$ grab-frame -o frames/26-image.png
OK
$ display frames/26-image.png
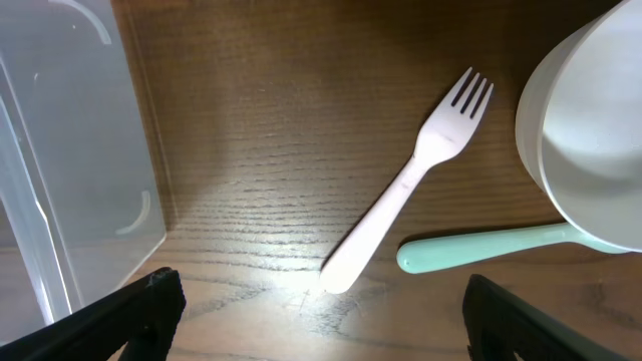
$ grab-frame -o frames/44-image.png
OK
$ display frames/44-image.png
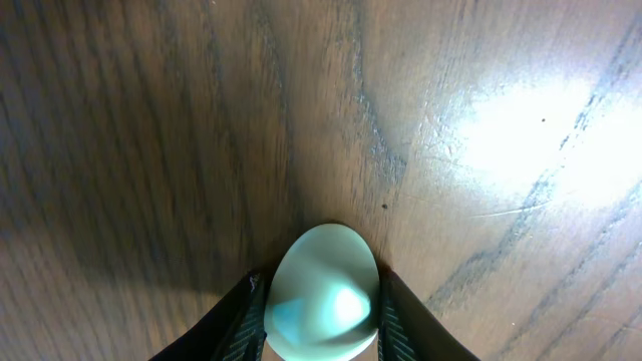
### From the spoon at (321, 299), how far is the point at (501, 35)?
around 72 mm

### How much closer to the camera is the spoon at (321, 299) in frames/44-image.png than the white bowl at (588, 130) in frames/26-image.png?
99 mm

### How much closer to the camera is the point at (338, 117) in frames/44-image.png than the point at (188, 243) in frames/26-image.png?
147 mm

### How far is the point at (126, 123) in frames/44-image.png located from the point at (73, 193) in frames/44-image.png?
around 26 mm

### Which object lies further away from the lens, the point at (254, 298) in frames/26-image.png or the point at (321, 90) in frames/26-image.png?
the point at (254, 298) in frames/26-image.png

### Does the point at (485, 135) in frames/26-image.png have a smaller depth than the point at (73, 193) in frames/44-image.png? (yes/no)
no

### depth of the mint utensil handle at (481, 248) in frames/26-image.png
around 201 mm

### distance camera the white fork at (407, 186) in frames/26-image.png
around 195 mm

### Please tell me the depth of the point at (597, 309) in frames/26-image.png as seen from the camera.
around 210 mm

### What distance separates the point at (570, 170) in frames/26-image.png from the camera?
around 186 mm

